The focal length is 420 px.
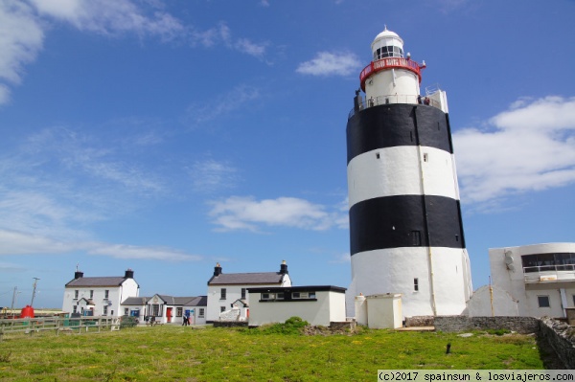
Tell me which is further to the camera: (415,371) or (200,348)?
(200,348)

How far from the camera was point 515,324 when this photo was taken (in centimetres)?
2148

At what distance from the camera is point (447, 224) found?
101 feet

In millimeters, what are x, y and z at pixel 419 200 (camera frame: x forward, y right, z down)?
(30297, 9513, 692)

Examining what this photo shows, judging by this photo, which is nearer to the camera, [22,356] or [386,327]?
[22,356]

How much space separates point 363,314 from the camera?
1099 inches

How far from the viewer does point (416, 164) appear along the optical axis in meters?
30.9

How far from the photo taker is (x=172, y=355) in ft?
55.3

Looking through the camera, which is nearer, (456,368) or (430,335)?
(456,368)

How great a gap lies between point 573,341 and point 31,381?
14.2 metres

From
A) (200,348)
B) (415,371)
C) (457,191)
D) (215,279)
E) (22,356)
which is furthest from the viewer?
(215,279)

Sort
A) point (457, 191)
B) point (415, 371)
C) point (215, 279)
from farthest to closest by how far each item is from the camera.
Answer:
point (215, 279) > point (457, 191) > point (415, 371)

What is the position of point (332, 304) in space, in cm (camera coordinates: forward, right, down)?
(2692, 286, 732)

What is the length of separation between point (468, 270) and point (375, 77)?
1689 centimetres

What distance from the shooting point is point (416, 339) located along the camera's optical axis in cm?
2028

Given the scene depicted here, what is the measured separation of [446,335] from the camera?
21.5 m

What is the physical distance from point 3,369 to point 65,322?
2020 centimetres

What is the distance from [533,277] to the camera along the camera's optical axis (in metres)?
28.5

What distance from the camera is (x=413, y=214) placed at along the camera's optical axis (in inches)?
1180

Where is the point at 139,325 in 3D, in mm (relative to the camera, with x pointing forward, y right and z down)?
(42938, -15149, 13825)

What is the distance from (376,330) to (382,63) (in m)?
20.8

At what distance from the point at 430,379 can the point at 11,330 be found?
22607mm

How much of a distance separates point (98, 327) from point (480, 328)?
2635 cm
